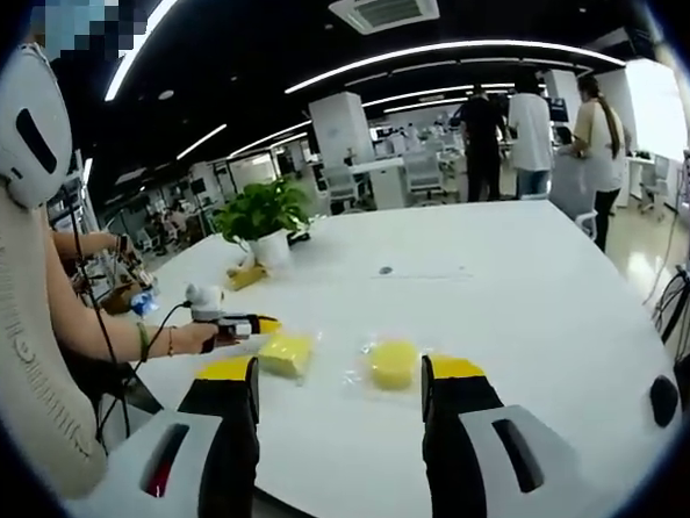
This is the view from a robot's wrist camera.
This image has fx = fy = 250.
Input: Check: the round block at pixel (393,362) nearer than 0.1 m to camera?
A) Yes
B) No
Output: B
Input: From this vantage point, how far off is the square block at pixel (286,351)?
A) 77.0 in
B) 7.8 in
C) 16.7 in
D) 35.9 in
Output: C
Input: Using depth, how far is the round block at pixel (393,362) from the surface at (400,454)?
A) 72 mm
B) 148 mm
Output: B
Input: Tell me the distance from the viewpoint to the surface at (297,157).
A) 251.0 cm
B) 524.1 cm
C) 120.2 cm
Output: B
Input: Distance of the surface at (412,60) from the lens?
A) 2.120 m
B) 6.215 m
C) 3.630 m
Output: C
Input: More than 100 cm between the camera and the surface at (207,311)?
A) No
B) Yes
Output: A
